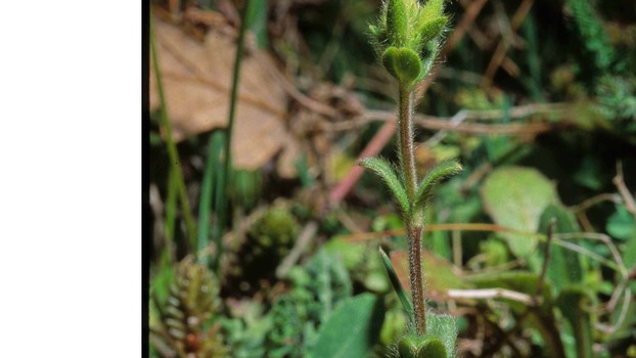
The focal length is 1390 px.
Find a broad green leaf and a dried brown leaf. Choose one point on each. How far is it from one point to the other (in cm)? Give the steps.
Broad green leaf: at (334, 357), depth ≈ 23.7 cm
Dried brown leaf: at (211, 96), depth ≈ 28.2 cm
Gap in the image plane ≈ 5.6 cm
Depth gap = 28.2 - 23.7 = 4.5 cm
Straight-line distance = √(gap in the image plane² + depth gap²) = √(5.6² + 4.5²) = 7.2 cm
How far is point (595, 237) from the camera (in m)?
0.24
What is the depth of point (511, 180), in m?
0.26
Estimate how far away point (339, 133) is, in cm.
29.9
